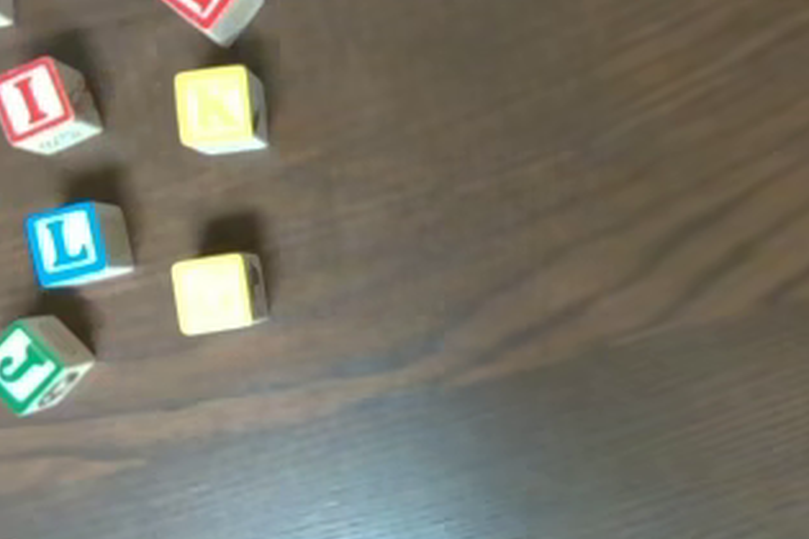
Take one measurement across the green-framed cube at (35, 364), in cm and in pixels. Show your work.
Actual span ≈ 3.9 cm
Edge pixels: (0, 400), (69, 331)
Span in pixels = √((69 − 0)² + (400 − 331)²) = 98 px
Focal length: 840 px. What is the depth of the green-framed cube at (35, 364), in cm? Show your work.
Distance = focal length × actual span / span in pixels = 840 × 3.9 / 98 = 33.4 cm
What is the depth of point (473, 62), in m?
0.372
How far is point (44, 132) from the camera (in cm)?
35.0
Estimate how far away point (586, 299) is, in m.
0.371
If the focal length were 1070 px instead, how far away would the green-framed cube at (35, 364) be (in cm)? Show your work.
Distance = focal length × actual span / span in pixels = 1070 × 3.9 / 98 = 42.6 cm
